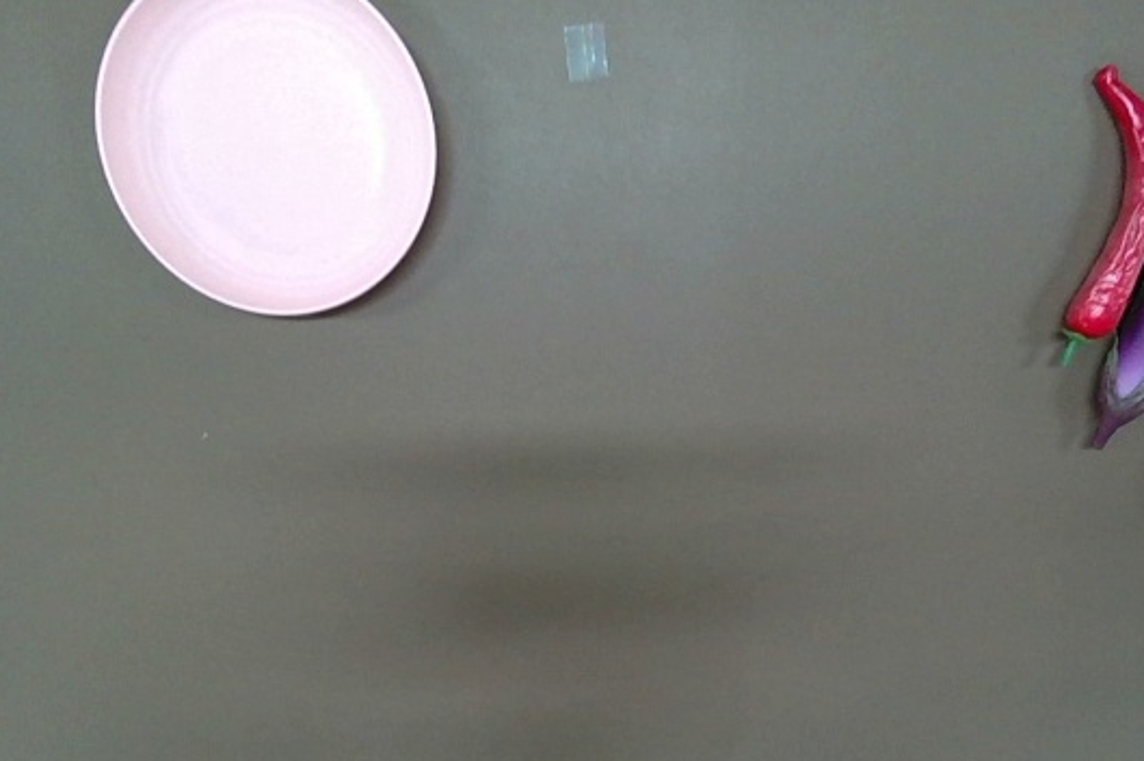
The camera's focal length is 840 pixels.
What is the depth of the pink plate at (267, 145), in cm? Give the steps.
Real size ≈ 19.8 cm
Edge pixels: (98, 148), (435, 148)
Apparent size = 435 - 98 = 337 px
Distance from the camera = focal length · real size / apparent size = 840 · 19.8 / 337 = 49.4 cm
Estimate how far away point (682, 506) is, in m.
0.585
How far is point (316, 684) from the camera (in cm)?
62.4
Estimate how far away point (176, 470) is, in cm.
57.5
